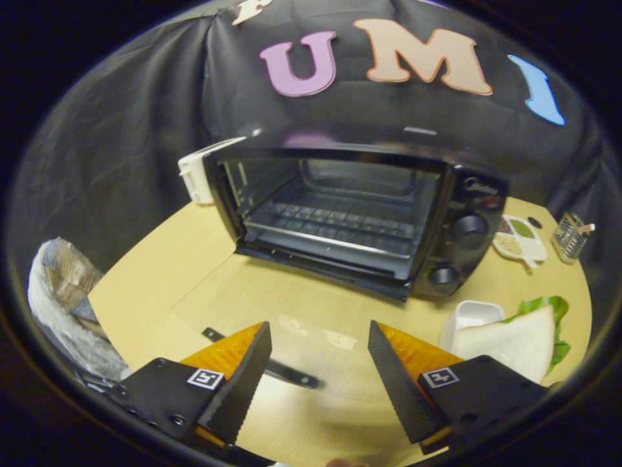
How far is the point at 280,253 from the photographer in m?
0.30

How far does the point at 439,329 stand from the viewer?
198mm

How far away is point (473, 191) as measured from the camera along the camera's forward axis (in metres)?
0.13

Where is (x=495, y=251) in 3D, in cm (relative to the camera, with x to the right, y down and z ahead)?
(32.9, 3.2, 27.1)

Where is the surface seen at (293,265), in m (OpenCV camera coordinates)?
(-0.025, 0.050, 0.286)

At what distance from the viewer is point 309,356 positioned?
0.21 m

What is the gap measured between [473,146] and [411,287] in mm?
533

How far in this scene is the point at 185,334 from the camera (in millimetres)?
240

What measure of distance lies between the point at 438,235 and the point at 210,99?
0.98 m

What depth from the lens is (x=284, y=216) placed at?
37.9 cm

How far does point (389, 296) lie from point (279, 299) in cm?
14.4

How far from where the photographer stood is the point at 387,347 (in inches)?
3.82

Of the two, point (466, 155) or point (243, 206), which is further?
point (243, 206)

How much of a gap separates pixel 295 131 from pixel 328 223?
175 mm

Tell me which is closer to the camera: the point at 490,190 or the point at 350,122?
the point at 490,190

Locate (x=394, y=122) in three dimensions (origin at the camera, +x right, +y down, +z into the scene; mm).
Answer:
(239, -381, 516)

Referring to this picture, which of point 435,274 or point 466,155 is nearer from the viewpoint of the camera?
point 466,155

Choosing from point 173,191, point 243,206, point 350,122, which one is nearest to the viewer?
point 243,206

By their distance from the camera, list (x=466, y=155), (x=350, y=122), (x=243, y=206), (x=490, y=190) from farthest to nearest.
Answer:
1. (x=350, y=122)
2. (x=243, y=206)
3. (x=466, y=155)
4. (x=490, y=190)

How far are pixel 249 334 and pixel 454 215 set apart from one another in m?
0.19

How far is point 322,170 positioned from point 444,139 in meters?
0.30

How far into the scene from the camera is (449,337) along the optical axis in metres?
0.16

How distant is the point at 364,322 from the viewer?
230 mm
